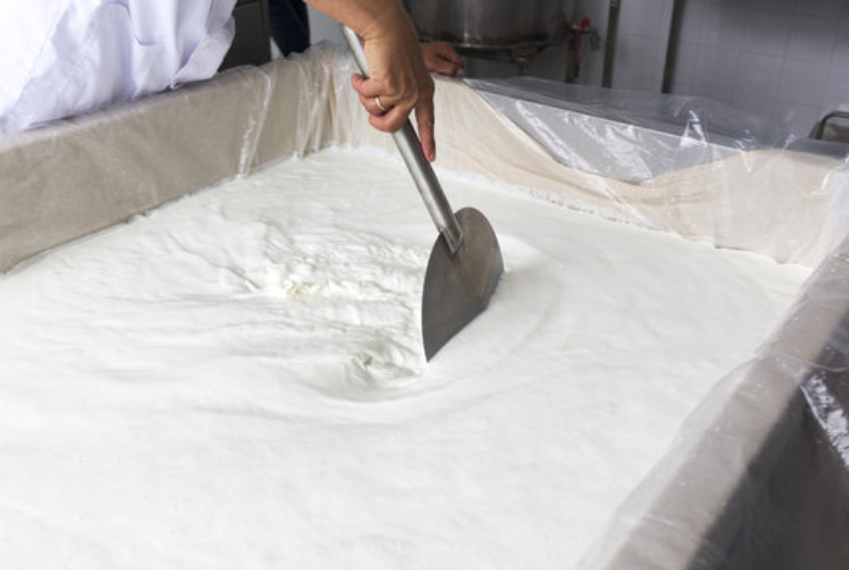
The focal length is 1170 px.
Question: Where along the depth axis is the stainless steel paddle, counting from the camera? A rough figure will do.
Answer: 5 ft.

